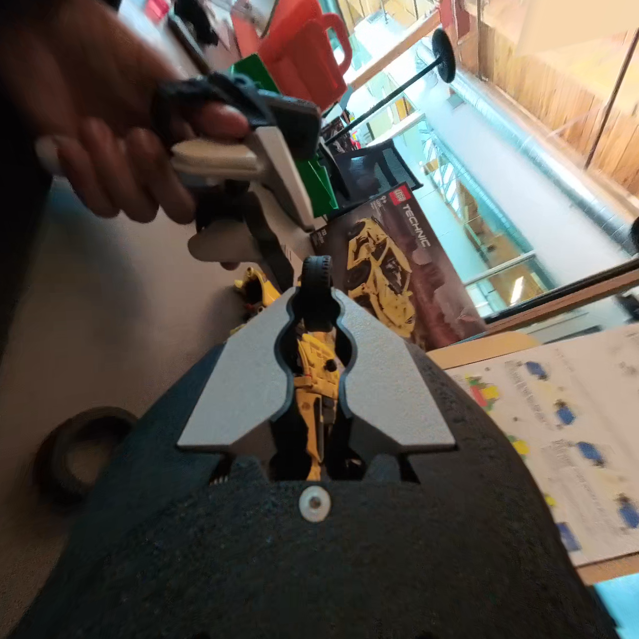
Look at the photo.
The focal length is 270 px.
distance camera to the counter at (104, 311) (mm) = 176
camera-nearest of the point at (367, 43) and the black tyre at (316, 276) = black tyre at (316, 276)
lens-to-point at (435, 300) distance (mm) = 544
the point at (166, 249) range from camera (mm) = 247
the point at (428, 255) vs the point at (573, 185) closest = point at (428, 255)
distance from camera to the point at (205, 560) (mm) = 43
